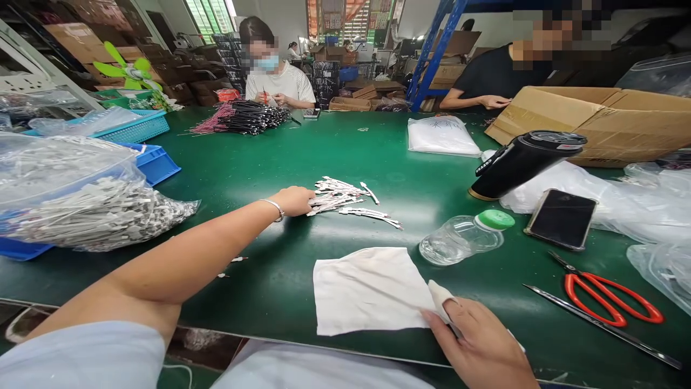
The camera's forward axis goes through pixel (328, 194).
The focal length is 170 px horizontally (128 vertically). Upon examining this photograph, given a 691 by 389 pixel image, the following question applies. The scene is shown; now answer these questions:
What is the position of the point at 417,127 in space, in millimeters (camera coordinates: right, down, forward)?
(366, -366, 705)

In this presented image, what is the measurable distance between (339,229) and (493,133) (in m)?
0.832

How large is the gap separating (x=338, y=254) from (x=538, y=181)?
0.506 meters

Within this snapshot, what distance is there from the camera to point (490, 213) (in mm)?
199

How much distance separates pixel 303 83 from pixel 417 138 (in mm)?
897

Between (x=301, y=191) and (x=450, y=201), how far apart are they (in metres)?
0.367

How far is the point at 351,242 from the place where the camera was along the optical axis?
1.084 feet

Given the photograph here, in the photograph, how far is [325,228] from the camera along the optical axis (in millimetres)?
360

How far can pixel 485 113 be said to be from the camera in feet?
2.976

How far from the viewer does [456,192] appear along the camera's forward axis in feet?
1.472

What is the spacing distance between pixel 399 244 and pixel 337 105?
6.480ft

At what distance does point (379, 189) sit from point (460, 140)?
1.524 feet

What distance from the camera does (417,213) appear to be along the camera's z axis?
0.388m

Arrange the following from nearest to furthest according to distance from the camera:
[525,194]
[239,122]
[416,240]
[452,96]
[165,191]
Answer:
1. [416,240]
2. [525,194]
3. [165,191]
4. [239,122]
5. [452,96]

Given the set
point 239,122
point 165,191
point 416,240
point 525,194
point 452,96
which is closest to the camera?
point 416,240

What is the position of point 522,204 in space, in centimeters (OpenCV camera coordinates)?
(44.6, 3.1, 39.2)

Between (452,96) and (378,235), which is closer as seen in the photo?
(378,235)

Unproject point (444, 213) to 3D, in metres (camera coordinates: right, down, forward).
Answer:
(0.265, 0.060, 0.392)

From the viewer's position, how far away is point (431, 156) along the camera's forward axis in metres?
0.602

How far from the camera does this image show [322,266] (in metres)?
0.288

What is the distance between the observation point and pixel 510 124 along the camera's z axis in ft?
1.996

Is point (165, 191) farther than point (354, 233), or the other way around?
point (165, 191)
